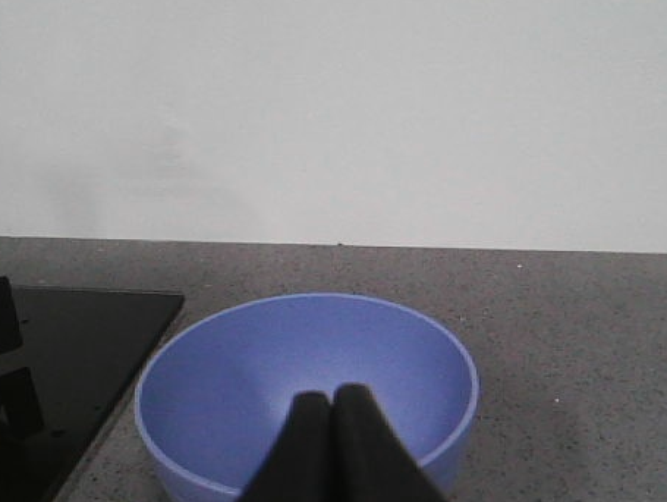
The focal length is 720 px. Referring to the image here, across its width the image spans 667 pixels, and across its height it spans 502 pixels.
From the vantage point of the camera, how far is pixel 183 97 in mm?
575

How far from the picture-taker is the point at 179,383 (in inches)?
13.57

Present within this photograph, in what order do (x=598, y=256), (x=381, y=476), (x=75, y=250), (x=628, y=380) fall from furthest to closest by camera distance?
(x=75, y=250) → (x=598, y=256) → (x=628, y=380) → (x=381, y=476)

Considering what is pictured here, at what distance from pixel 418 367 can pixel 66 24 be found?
0.402 meters

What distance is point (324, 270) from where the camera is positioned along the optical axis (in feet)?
1.870

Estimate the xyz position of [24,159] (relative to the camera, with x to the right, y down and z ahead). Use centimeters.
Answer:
(-26.7, -7.9, 62.3)

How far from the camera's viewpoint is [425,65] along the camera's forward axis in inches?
21.05

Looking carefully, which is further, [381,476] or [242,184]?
[242,184]

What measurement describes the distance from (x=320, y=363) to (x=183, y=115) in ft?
0.947

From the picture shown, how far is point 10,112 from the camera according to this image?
0.605m

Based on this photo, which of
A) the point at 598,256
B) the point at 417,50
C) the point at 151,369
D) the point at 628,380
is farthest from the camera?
the point at 598,256

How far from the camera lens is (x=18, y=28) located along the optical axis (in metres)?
0.571

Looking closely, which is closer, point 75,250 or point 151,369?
point 151,369

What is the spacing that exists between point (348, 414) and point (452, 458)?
0.627 feet

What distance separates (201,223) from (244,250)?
48 millimetres

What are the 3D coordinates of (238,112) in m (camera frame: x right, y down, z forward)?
(-0.076, -0.111, 0.573)

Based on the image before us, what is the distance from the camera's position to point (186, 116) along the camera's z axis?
582mm

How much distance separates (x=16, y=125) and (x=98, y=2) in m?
0.135

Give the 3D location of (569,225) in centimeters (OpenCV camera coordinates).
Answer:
(18.9, -2.1, 57.5)

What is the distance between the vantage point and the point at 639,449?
0.374 m

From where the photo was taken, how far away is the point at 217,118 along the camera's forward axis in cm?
57.9

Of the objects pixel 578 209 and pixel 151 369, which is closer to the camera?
pixel 151 369

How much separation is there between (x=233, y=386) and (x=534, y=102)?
0.317m
